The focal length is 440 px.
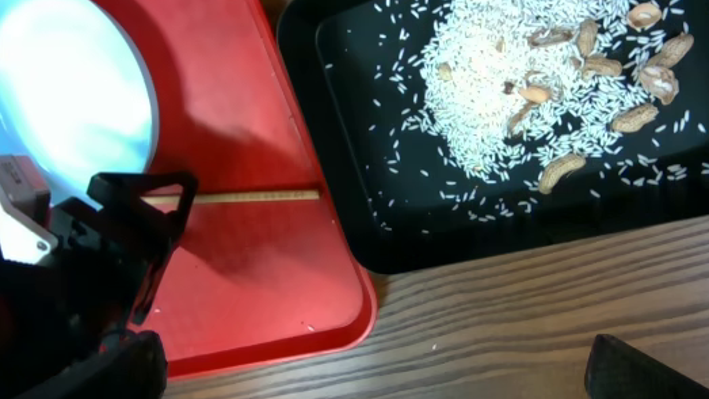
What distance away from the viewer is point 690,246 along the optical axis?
0.903 ft

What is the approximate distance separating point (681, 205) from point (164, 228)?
0.317m

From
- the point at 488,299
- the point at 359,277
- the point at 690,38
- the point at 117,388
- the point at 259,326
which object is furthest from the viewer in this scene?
the point at 259,326

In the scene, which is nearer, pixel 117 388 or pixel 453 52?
pixel 117 388

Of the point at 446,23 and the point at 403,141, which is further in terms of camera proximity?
the point at 403,141

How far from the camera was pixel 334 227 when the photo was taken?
344mm

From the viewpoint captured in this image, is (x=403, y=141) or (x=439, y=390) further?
(x=439, y=390)

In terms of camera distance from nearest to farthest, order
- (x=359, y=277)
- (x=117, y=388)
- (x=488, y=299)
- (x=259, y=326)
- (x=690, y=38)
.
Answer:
(x=117, y=388) < (x=690, y=38) < (x=488, y=299) < (x=359, y=277) < (x=259, y=326)

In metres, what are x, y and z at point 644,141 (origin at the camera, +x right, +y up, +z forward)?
(0.180, 0.036, 0.262)

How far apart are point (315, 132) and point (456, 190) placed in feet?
0.346

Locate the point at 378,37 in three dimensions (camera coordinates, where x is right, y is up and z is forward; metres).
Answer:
(0.016, 0.107, 0.289)

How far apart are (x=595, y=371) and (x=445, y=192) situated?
8.81 inches

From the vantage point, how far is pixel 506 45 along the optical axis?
266 mm

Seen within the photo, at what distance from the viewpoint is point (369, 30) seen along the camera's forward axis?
28.9 centimetres

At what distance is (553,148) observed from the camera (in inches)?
10.95

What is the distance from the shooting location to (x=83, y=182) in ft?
1.293

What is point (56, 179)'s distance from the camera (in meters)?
0.400

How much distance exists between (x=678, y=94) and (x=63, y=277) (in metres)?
0.367

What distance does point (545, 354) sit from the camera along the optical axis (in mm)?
329

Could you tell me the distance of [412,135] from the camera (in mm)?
303

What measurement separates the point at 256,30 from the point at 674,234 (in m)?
0.315

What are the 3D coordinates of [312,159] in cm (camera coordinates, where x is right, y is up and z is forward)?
(-3.1, 3.0, 33.0)

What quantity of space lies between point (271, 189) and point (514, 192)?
0.182m
